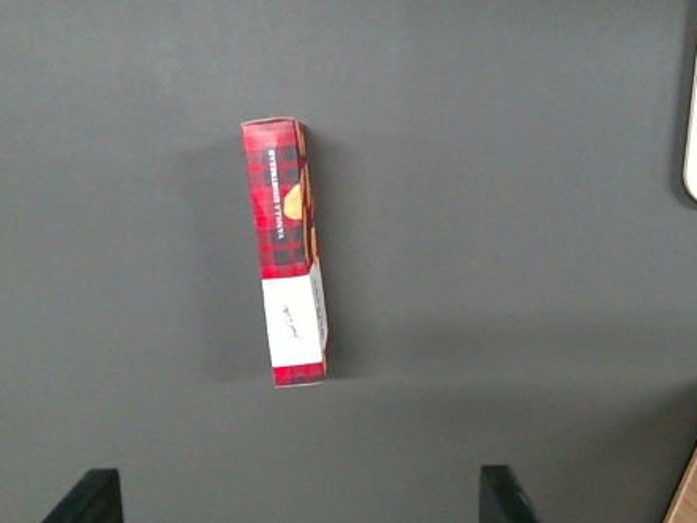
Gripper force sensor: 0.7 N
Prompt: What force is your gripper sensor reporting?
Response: My gripper force sensor is reporting 0.7 N.

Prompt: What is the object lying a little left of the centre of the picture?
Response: A narrow red-and-white box

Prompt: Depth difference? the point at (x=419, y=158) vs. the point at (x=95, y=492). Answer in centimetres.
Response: 43.8 cm

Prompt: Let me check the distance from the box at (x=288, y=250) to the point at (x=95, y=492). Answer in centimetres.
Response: 35.7 cm

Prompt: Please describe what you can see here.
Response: A long, narrow box with a red and black plaid pattern and a white section lies on a grey surface, with two dark gripper fingers at the bottom edge and parts of a white object and a brown object at the right edge.

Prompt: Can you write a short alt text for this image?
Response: A slim red plaid and white box lying on a plain grey surface, seen from above.

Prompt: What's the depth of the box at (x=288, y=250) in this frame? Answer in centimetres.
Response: 48.3 cm

